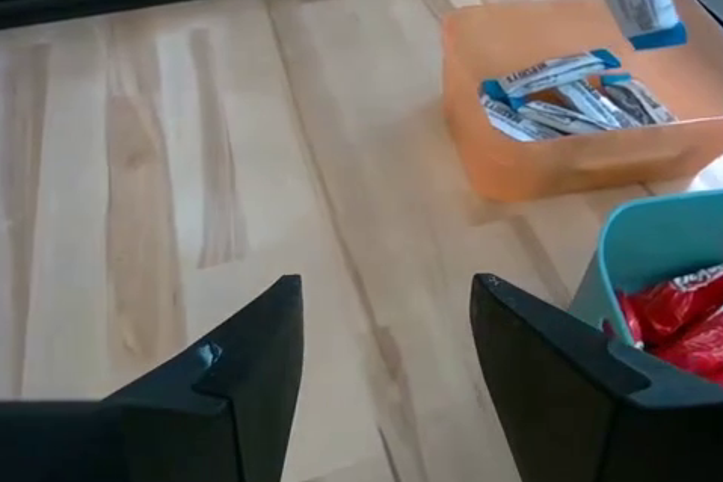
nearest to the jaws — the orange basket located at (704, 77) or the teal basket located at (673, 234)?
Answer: teal basket
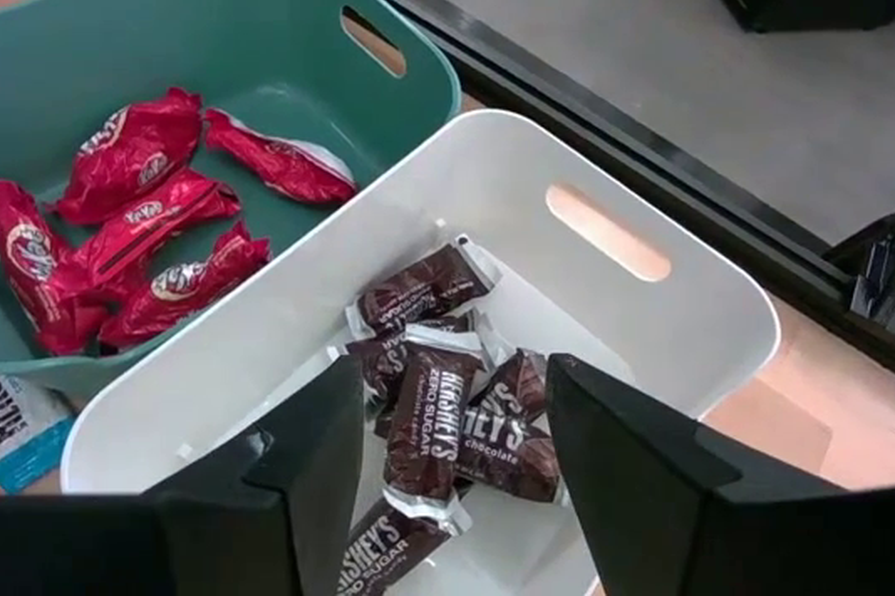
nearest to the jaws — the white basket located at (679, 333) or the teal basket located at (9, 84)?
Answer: white basket
